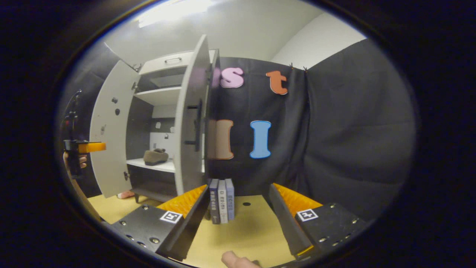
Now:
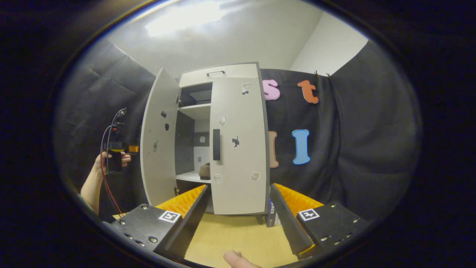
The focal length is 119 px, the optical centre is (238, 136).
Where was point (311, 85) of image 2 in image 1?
[281, 76]
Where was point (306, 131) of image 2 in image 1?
[268, 123]
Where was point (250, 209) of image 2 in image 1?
hidden
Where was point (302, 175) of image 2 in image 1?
[259, 170]
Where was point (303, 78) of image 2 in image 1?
[274, 68]
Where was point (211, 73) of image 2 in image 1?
[169, 59]
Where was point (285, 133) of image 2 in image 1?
[242, 123]
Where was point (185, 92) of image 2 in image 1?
[145, 78]
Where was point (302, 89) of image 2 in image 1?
[270, 79]
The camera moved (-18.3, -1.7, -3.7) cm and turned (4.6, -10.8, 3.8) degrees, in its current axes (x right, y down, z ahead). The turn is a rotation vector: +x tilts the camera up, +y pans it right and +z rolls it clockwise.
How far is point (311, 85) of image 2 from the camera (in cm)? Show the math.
In image 1: (281, 76)
Lens distortion: too large to triangulate
Estimated depth ~ 88.5 cm
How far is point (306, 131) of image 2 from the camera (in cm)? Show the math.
In image 1: (268, 123)
Lens distortion: too large to triangulate
Estimated depth ~ 87.1 cm
